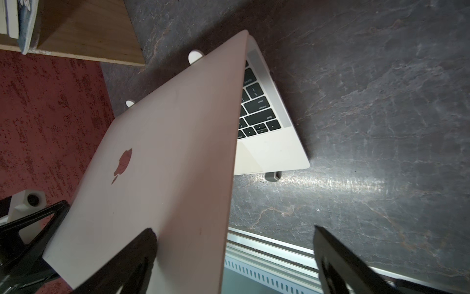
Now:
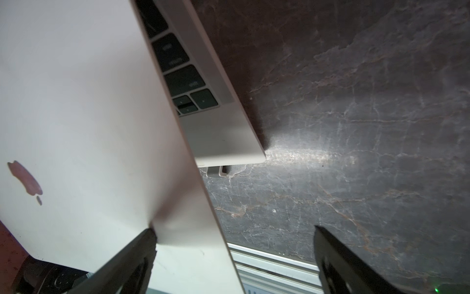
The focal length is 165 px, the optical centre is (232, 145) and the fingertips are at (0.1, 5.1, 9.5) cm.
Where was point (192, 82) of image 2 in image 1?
[268, 116]
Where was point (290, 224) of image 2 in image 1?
[333, 221]
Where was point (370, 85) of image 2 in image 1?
[383, 113]
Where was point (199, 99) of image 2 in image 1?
[270, 125]
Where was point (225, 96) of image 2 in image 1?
[286, 123]
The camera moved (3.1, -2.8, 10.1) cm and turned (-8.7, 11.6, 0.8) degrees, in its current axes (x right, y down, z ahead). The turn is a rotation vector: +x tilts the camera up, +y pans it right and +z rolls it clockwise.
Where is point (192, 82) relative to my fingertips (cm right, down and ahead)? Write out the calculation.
Match in image 1: (268, 116)
Lens distortion: small
Corrected for the turn = (268, 116) rotated by (8.7, -11.6, -0.8) degrees = (234, 90)
Shift in x = 234 − 192 = 42 px
Pixels from centre = 234 − 232 = 2 px
Depth = (focal length × move right − pixels from centre × move ahead) ÷ shift = (165 × 3.1 − 2 × 10.1) ÷ 42 = (511.5 − 20.2) ÷ 42 = 491.3 ÷ 42 = 11.7 cm
Right of the camera ≈ -2.8 cm
Down from the camera ≈ -4.2 cm
From the fingertips = (right, down, depth) − fingertips = (-2.8, -4.2, 11.7) − (0.1, 5.1, 9.5) = (-2.9, -9.3, 2.2) cm
If I closed now, would that point be between the fingertips? no
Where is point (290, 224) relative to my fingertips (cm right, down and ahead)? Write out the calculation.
Match in image 1: (333, 221)
Lens distortion: small
Corrected for the turn = (333, 221) rotated by (8.7, -11.6, -0.8) degrees = (289, 186)
Shift in y = 186 − 224 = -38 px
Pixels from centre = 186 − 145 = 41 px
Depth = (focal length × move down − pixels from centre × move ahead) ÷ shift = (165 × (-2.8) − 41 × 10.1) ÷ (-38) = (-462 − 414.1) ÷ (-38) = -876.1 ÷ (-38) = 23.1 cm
Right of the camera ≈ 8.2 cm
Down from the camera ≈ 10.3 cm
From the fingertips = (right, down, depth) − fingertips = (8.2, 10.3, 23.1) − (0.1, 5.1, 9.5) = (8.1, 5.2, 13.6) cm
If I closed now, would that point be between the fingertips? no
